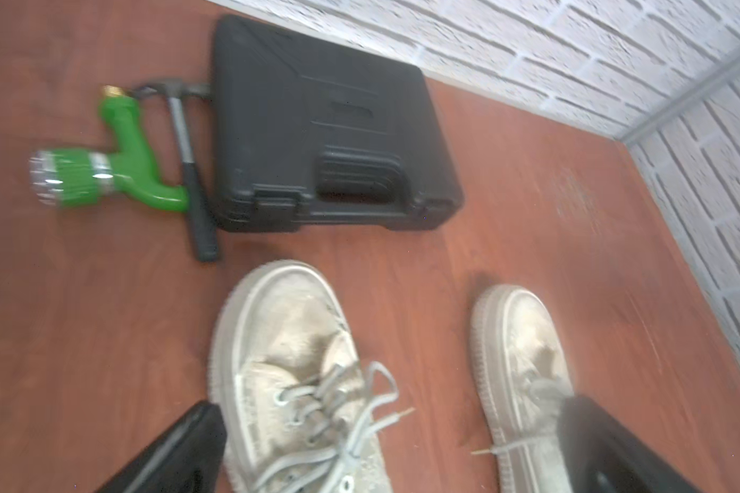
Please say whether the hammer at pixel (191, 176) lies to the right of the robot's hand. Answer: No
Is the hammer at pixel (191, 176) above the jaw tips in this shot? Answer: Yes.
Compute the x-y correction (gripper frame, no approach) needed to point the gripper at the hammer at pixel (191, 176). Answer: Shift 169 mm to the left and 24 mm down.
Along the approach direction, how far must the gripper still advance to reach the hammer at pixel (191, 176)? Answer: Looks like 213 mm.
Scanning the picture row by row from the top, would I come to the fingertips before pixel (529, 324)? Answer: No.
